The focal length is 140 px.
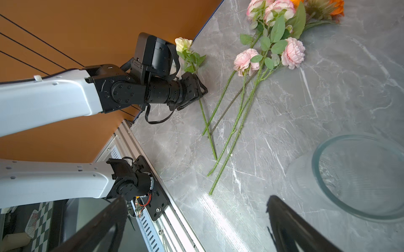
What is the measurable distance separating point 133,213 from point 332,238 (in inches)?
19.29

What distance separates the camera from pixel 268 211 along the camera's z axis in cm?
9.4

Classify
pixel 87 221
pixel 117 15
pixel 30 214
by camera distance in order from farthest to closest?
pixel 30 214
pixel 87 221
pixel 117 15

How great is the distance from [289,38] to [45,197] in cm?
58.2

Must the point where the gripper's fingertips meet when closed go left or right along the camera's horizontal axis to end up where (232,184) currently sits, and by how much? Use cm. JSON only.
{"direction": "right", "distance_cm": 8.7}

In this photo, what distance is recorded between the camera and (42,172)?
237 millimetres

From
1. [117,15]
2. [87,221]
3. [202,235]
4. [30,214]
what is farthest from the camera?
[30,214]

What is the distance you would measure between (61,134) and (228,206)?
0.615 m

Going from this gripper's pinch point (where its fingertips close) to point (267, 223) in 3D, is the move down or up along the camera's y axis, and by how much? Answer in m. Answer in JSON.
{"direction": "down", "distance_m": 0.146}

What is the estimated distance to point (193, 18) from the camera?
609 mm

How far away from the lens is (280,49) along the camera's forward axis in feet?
1.136

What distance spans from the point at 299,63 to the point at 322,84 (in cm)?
7.1

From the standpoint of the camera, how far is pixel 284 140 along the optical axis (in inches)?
12.78

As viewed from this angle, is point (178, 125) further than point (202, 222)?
Yes

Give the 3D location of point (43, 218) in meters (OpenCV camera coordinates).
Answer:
(-0.659, 0.388, 0.606)

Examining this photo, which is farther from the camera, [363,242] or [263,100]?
[263,100]

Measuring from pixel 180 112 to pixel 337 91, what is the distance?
412 mm

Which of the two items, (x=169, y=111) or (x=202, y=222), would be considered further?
(x=169, y=111)

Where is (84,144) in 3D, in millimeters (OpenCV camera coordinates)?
(-468, 91, 590)

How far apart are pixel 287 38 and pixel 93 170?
21.26 inches

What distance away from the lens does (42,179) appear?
0.232 meters

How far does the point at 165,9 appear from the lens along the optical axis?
0.523m

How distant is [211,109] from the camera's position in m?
0.444

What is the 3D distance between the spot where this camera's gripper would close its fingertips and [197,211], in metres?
0.316

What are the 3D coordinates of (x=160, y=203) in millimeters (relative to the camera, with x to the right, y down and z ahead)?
(-108, 222, 413)

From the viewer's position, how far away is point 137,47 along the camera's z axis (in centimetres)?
26.5

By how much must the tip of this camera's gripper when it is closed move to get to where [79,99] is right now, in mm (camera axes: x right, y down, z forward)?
(-171, -80, 114)
